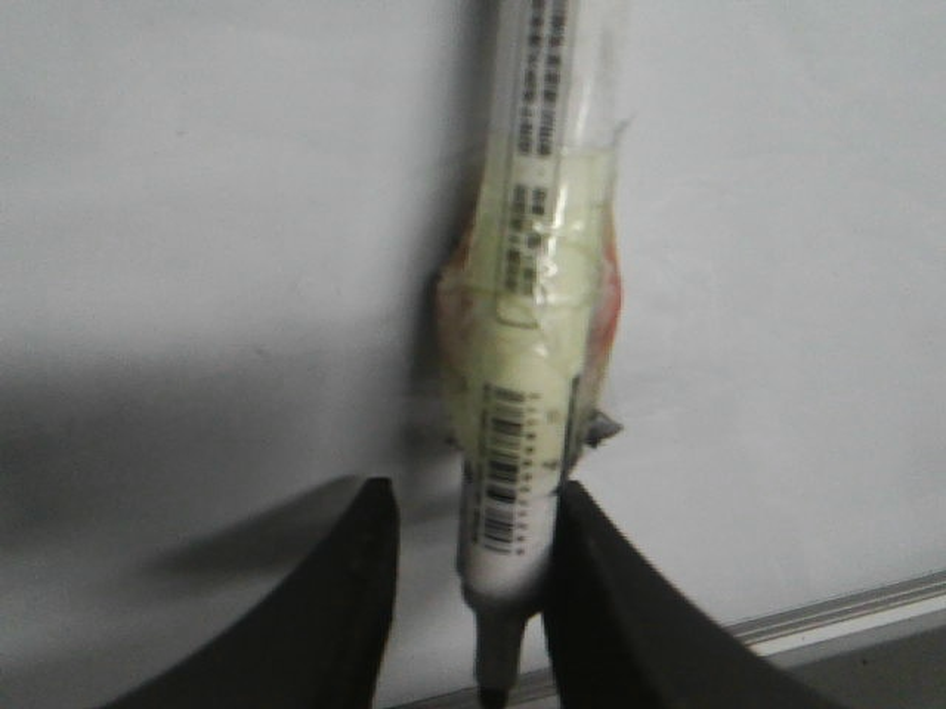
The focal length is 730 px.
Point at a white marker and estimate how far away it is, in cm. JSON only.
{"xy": [529, 287], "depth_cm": 8.8}
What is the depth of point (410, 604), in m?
0.157
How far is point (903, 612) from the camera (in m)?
0.194
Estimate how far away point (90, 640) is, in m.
0.140
